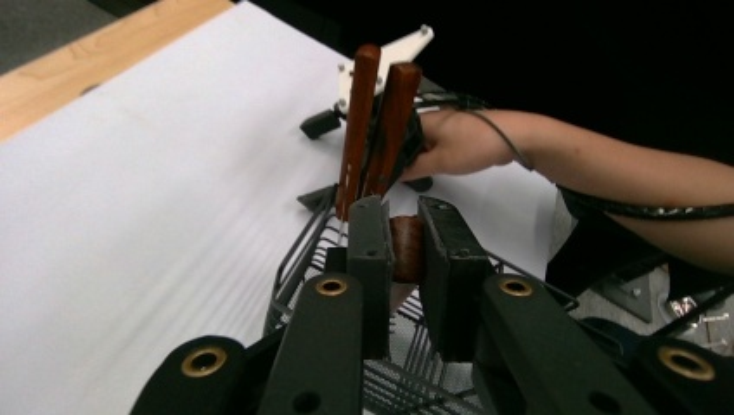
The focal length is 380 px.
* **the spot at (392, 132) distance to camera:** 188 millimetres
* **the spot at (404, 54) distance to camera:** 290 millimetres
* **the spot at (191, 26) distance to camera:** 486 millimetres
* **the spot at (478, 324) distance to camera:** 79 millimetres
